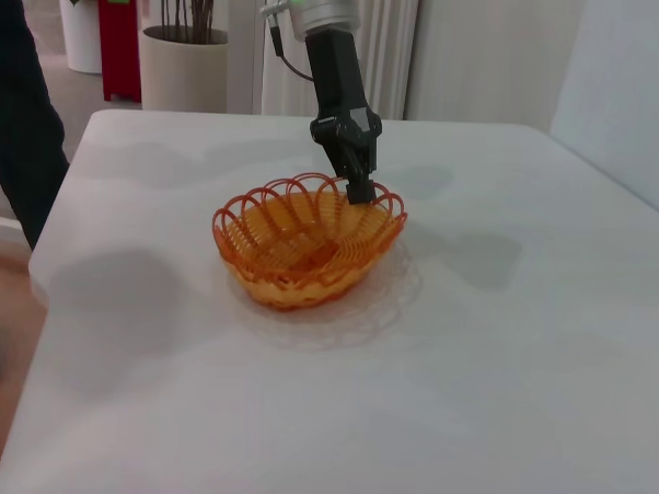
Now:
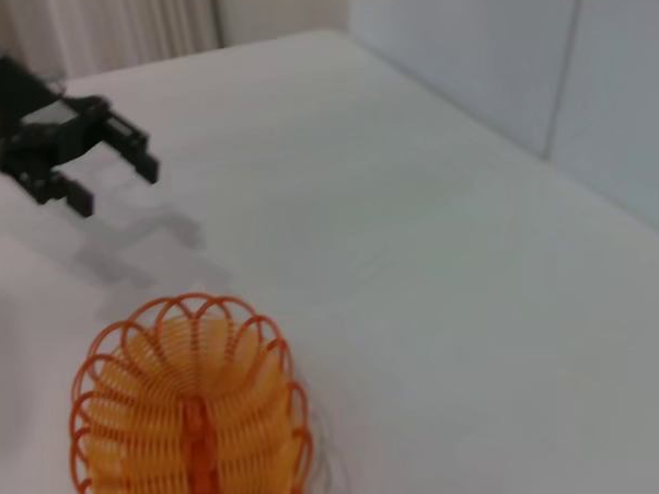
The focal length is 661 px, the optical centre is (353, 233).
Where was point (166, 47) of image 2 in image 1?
hidden
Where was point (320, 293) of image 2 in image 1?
[488, 341]
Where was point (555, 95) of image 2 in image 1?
out of view
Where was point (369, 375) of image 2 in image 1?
[536, 435]
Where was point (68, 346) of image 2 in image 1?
[226, 319]
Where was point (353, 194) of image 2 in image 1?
[535, 263]
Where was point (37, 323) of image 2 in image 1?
[202, 292]
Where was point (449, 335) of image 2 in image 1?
[637, 423]
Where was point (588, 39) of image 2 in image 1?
out of view
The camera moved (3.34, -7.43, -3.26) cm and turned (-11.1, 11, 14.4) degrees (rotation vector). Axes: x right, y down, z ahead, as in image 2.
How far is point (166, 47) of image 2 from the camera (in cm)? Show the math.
Same point in image 1: hidden, so can't triangulate
Estimated depth: about 185.1 cm
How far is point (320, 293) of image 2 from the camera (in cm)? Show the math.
Same point in image 1: (488, 341)
Lens distortion: small
Corrected for the turn = (488, 341) rotated by (11.1, -11, -14.4) degrees = (366, 192)
Parallax in y = 192 - 293 = -101 px
Pixels from centre = 192 - 233 = -41 px
Depth = (focal length * move down - pixels from centre * move ahead) / parallax = (661 * (-7.43) - (-41) * (-3.26)) / (-101) = (-4911.23 - 133.66) / (-101) = -5044.89 / (-101) = 49.9 cm
